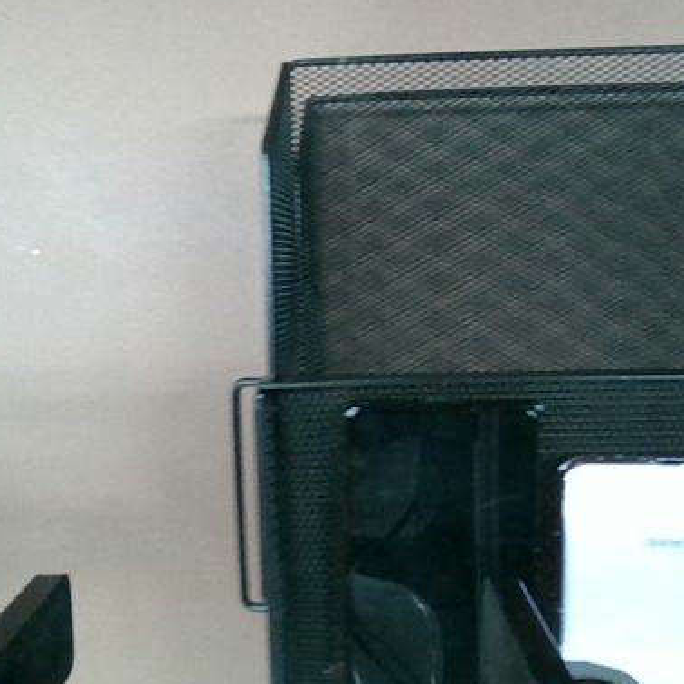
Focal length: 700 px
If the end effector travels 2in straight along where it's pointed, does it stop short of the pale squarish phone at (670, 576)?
Yep

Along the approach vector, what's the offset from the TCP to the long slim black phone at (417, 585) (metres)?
0.092m

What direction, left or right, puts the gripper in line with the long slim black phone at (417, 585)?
Right

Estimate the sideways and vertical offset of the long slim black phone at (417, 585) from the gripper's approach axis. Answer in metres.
0.044m right, 0.042m down

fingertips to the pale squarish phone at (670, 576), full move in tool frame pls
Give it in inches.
5.2in right, 1.3in down, 3.2in forward

